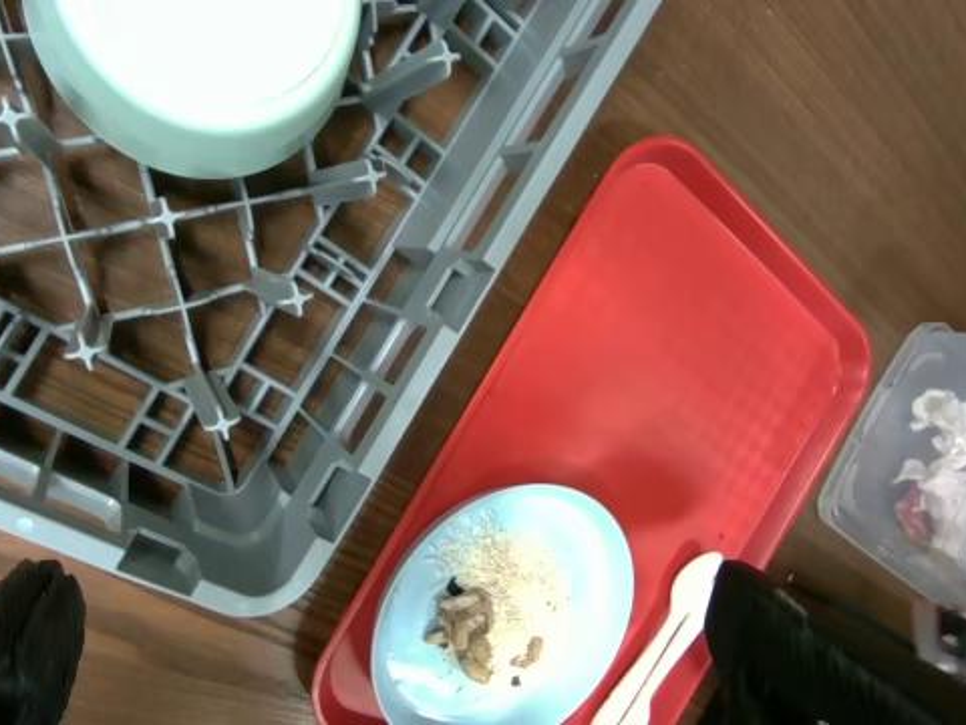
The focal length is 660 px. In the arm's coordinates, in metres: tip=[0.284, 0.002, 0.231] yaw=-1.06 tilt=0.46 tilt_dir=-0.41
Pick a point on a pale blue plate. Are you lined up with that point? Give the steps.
Pale blue plate: at (427, 693)
Where the gripper would land: (211, 345)
Error right in the picture: about 0.121 m
Error up in the picture: about -0.225 m
Picture right, in the arm's axes = (cos(yaw), sin(yaw)) = (cos(-1.06), sin(-1.06)) = (0.489, -0.872)
Picture up, in the arm's axes = (-sin(yaw), cos(yaw)) = (0.872, 0.489)
Move = error right * picture right + error up * picture up = 0.121 * (0.489, -0.872) + (-0.225) * (0.872, 0.489) = (-0.137, -0.216) m
Goal = tip + move = (0.284, 0.002) + (-0.137, -0.216) = (0.147, -0.214) m
Length of the move = sqrt((-0.137)^2 + (-0.216)^2) = 0.256 m
Lined up (within 0.02 m)? 0.256 >= 0.02, so no
